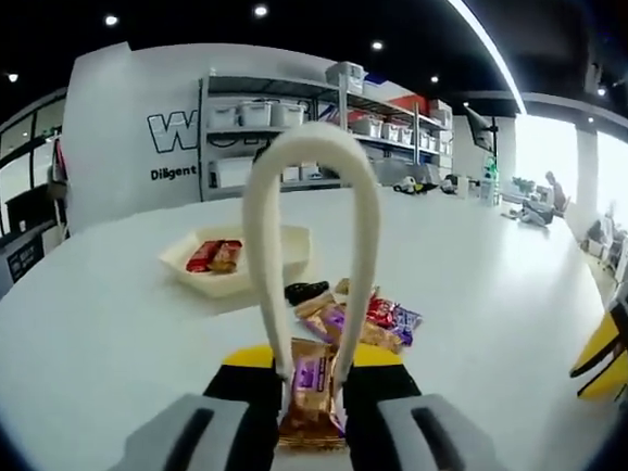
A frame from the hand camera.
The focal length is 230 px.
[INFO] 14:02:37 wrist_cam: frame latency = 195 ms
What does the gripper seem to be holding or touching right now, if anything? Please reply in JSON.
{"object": "small wrapped snack", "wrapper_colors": ["brown", "purple"]}
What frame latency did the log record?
195 ms
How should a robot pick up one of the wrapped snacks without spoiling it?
Grip it gently around the middle of the wrapper so the snack inside isn't crushed.
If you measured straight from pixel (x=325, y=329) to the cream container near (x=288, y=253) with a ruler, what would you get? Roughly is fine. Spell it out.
one hundred sixty-seven millimetres
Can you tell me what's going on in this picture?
A gripper with pale, looped fingers is at a wrapped snack on a large white table, with more snacks nearby and shelves of bins in the background.
